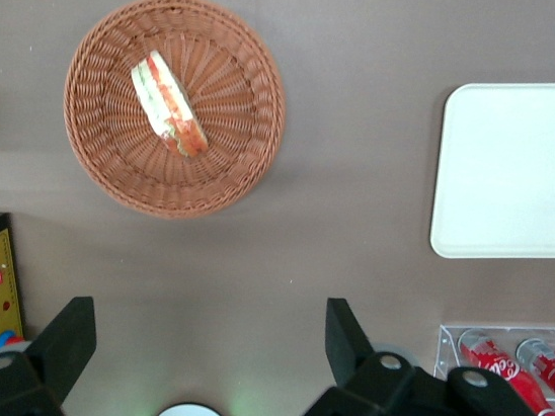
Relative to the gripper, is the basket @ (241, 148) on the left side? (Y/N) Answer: N
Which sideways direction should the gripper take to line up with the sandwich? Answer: Left
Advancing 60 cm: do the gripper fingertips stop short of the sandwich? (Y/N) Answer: N
